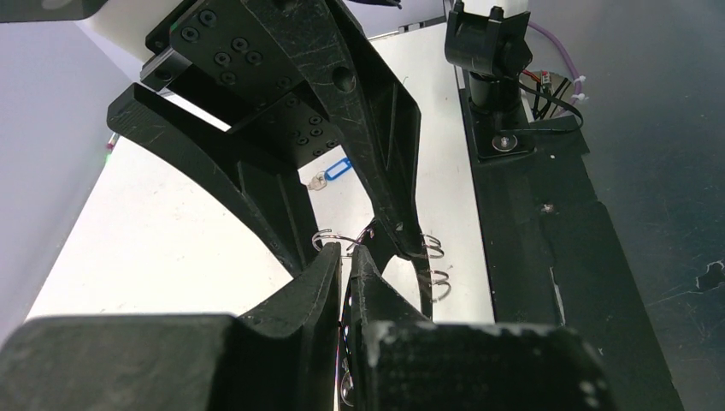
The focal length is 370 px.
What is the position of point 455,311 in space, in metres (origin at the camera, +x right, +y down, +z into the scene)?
(0.100, 0.107, 0.391)

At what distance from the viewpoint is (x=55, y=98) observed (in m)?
0.712

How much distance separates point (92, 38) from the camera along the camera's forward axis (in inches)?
31.52

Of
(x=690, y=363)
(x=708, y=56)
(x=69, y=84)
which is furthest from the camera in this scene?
(x=69, y=84)

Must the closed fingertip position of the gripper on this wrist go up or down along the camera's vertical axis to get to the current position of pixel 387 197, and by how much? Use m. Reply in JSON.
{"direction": "up", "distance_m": 0.022}

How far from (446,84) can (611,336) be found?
40.6 centimetres

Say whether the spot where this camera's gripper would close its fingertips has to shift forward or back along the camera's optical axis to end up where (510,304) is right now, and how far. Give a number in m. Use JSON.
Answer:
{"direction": "forward", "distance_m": 0.226}

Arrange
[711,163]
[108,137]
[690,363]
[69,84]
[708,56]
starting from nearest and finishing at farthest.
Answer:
[690,363], [711,163], [708,56], [69,84], [108,137]

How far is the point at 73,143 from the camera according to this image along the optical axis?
73.8cm

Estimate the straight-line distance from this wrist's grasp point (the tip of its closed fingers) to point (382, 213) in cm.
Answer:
2.1

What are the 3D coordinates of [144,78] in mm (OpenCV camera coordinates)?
(-89, -54, 152)

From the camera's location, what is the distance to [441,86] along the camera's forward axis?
0.577 m

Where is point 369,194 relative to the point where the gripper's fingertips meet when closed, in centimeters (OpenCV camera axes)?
(0.9, -2.3, 0.3)

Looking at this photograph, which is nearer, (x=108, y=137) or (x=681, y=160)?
(x=681, y=160)

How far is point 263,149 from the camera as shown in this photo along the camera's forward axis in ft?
0.632

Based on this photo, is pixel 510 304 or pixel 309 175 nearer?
pixel 510 304

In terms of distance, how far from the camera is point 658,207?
38.2 cm

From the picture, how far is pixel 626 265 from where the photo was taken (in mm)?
361

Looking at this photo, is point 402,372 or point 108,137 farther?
point 108,137

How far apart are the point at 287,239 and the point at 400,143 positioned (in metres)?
0.072

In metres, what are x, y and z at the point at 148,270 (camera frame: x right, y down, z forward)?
(-0.323, 0.091, 0.559)

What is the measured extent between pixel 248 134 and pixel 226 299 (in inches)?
14.26

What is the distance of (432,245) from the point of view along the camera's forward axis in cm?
43.1

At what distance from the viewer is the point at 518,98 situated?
493mm

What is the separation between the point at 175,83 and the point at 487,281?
0.348 meters

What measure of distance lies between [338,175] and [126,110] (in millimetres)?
402

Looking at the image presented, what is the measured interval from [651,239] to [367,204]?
314 mm
